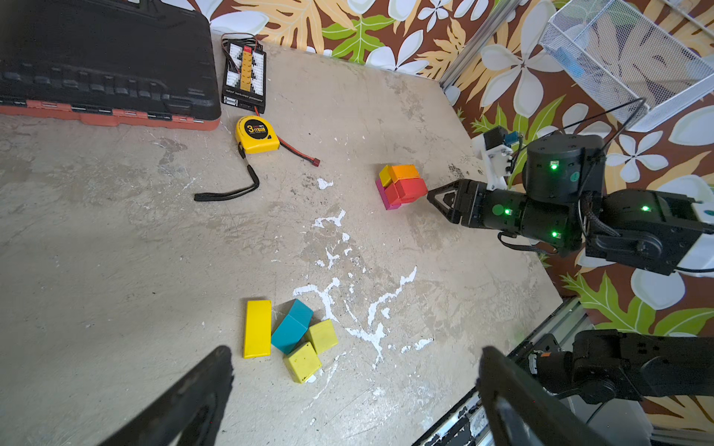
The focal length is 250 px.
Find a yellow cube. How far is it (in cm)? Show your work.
Location: (303, 363)
Edges: (294, 350), (311, 375)
Apparent size = √((311 − 294)² + (375 − 350)²) = 30 px
True size ≈ 3.3 cm
Depth = focal length × true size ÷ apparent size = 250 × 3.3 ÷ 30 = 27.5 cm
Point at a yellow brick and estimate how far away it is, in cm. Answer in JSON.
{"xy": [256, 347], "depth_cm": 28.3}
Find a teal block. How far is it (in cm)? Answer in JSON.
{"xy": [288, 333], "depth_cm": 30.3}
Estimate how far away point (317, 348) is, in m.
0.299
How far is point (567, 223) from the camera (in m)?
0.300
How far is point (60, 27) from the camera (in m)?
0.289
